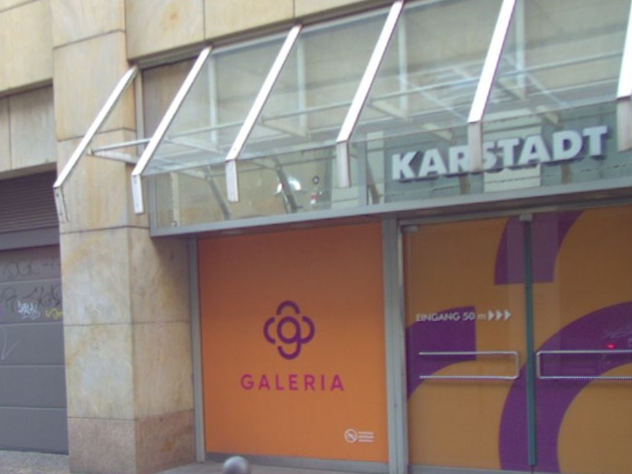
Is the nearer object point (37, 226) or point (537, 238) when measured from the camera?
point (537, 238)

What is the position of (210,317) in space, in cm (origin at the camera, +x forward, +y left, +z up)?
(913, 107, -78)

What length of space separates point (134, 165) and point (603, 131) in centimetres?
398

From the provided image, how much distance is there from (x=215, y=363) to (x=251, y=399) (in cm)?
52

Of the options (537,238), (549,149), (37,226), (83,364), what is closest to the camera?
(549,149)

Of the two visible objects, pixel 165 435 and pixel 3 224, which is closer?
pixel 165 435

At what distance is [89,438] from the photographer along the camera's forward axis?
8.39 metres

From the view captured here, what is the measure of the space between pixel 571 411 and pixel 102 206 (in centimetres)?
445

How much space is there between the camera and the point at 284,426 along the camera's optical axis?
343 inches

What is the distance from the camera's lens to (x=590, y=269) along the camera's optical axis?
7.68 metres

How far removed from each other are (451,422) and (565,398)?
0.95 m

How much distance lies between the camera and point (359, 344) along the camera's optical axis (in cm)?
844

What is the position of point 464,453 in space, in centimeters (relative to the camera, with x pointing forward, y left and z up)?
(800, -126, -182)

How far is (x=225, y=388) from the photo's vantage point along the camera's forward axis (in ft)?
29.7

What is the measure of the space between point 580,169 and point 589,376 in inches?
64.1

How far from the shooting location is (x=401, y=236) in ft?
27.1

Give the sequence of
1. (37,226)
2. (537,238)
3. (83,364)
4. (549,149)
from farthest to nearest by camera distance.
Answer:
(37,226)
(83,364)
(537,238)
(549,149)

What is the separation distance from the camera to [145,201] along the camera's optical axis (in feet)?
28.2

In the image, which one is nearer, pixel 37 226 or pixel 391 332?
pixel 391 332

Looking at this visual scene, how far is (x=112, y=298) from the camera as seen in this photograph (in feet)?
27.4

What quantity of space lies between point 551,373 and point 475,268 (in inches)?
41.6

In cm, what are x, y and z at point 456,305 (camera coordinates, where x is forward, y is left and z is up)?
(810, -117, -58)

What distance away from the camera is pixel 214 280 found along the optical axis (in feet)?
29.9
